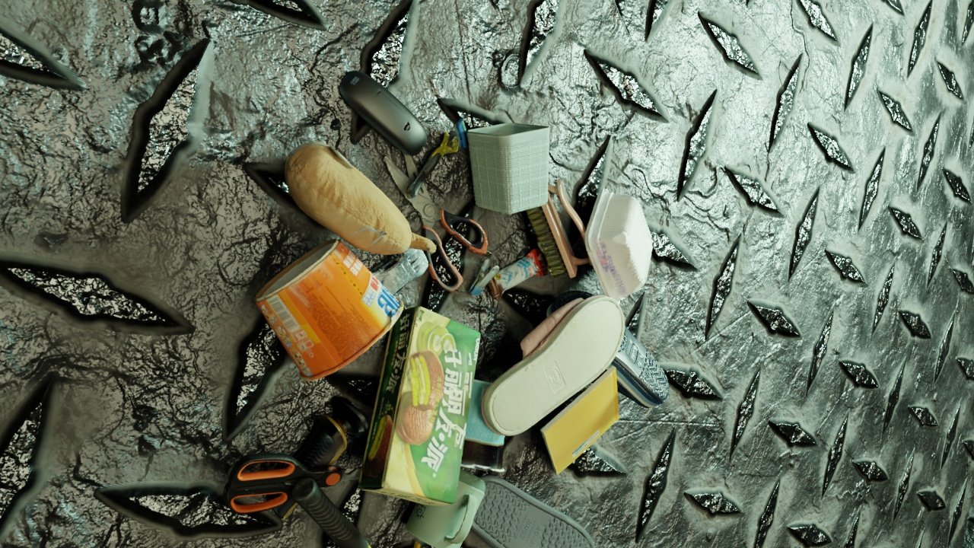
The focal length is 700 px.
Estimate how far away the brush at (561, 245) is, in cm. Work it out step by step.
Edges: (549, 184), (583, 265)
Physical span across the view ≈ 13.3 cm
Apparent span = √((583 - 549)² + (265 - 184)²) = 88 px
Depth = focal length × physical span / apparent span = 700 × 13.3 / 88 = 105.8 cm
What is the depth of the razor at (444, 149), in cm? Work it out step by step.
Edges: (408, 185), (467, 129)
Physical span across the view ≈ 11.1 cm
Apparent span = √((467 - 408)² + (185 - 129)²) = 81 px
Depth = focal length × physical span / apparent span = 700 × 11.1 / 81 = 95.9 cm
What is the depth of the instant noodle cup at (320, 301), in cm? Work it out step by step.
Edges: (282, 345), (375, 276)
Physical span across the view ≈ 13.7 cm
Apparent span = √((375 - 282)² + (345 - 276)²) = 116 px
Depth = focal length × physical span / apparent span = 700 × 13.7 / 116 = 82.7 cm
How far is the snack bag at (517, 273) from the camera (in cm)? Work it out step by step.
Edges: (487, 288), (544, 259)
Physical span across the view ≈ 9.6 cm
Apparent span = √((544 - 487)² + (288 - 259)²) = 64 px
Depth = focal length × physical span / apparent span = 700 × 9.6 / 64 = 105.0 cm
